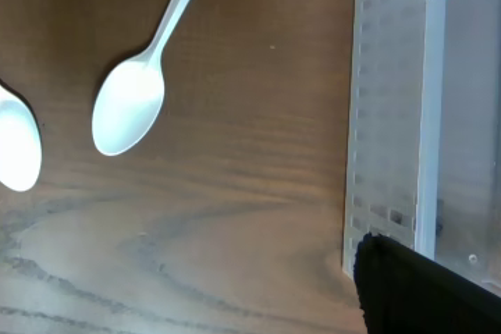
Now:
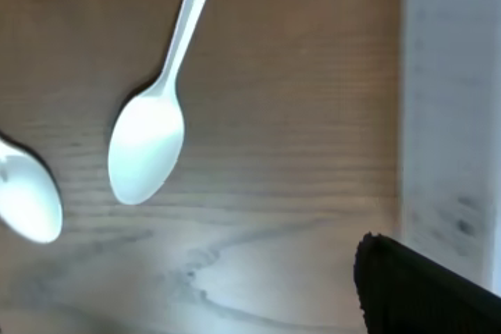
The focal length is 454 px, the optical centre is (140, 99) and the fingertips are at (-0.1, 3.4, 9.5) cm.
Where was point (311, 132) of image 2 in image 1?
[273, 119]
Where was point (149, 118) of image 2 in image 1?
[134, 83]
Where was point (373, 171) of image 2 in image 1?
[324, 163]
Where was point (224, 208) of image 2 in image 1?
[190, 179]
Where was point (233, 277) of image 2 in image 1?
[192, 253]
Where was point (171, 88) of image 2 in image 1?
[157, 59]
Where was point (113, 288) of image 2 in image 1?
[76, 249]
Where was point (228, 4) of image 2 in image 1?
out of view
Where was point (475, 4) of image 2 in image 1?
[406, 29]
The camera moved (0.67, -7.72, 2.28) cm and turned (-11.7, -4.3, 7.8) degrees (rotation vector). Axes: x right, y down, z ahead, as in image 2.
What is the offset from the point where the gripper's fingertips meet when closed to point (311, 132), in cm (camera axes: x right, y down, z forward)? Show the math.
Match in image 1: (273, 119)
Lens distortion: small
Without the rotation = (273, 119) rotated by (11.7, 4.3, -7.8) degrees = (309, 4)
Parallax in y = 4 − 132 = -128 px
Pixels from centre = 4 − 99 = -95 px
Depth = (focal length × move down − pixels from centre × move ahead) ÷ parallax = (454 × (-7.72) − (-95) × 2.28) ÷ (-128) = (-3504.88 − (-216.6)) ÷ (-128) = -3288.28 ÷ (-128) = 25.7 cm
Right of the camera = (x − centre x) × depth ÷ focal length = (311 − 140) × 25.7 ÷ 454 = 9.7 cm
Down from the camera = (y − centre y) × depth ÷ focal length = (132 − 99) × 25.7 ÷ 454 = 1.9 cm
Offset = (right, down, depth) − fingertips = (9.7, 1.9, 25.7) − (-0.1, 3.4, 9.5) = (9.8, -1.5, 16.2) cm
Between the fingers? no
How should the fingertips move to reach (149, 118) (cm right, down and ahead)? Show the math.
Match in image 1: (134, 83)
Lens distortion: small
Without the rotation = (134, 83) rotated by (11.7, 4.3, -7.8) degrees = (160, -13)
Parallax in y = -13 − 118 = -131 px
Pixels from centre = -13 − 99 = -112 px
Depth = (focal length × move down − pixels from centre × move ahead) ÷ parallax = (454 × (-7.72) − (-112) × 2.28) ÷ (-131) = (-3504.88 − (-255.36)) ÷ (-131) = -3249.52 ÷ (-131) = 24.8 cm
Right of the camera = (x − centre x) × depth ÷ focal length = (149 − 140) × 24.8 ÷ 454 = 0.5 cm
Down from the camera = (y − centre y) × depth ÷ focal length = (118 − 99) × 24.8 ÷ 454 = 1.0 cm
Offset = (right, down, depth) − fingertips = (0.5, 1.0, 24.8) − (-0.1, 3.4, 9.5) = (0.6, -2.4, 15.3) cm
Between the fingers? no
